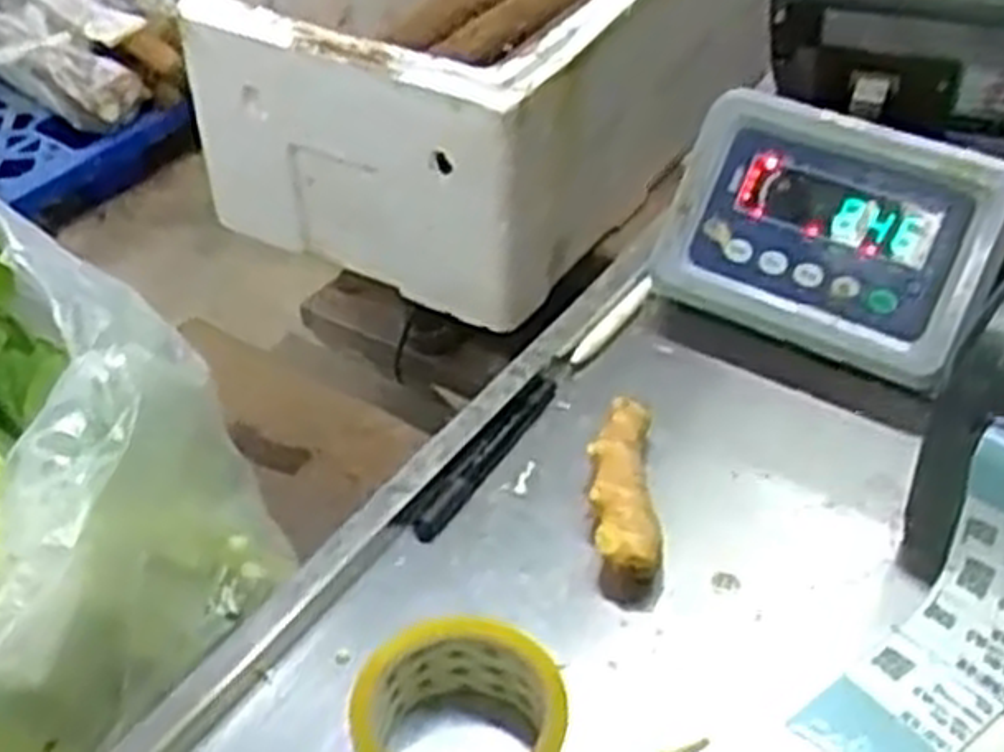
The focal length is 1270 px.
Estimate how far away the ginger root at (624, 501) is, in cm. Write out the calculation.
Opposite edges: (614, 398), (636, 606)
True size ≈ 11.5 cm
Size in pixels = √((636 − 614)² + (606 − 398)²) = 209 px
Depth = focal length × true size / size in pixels = 1270 × 11.5 / 209 = 69.9 cm
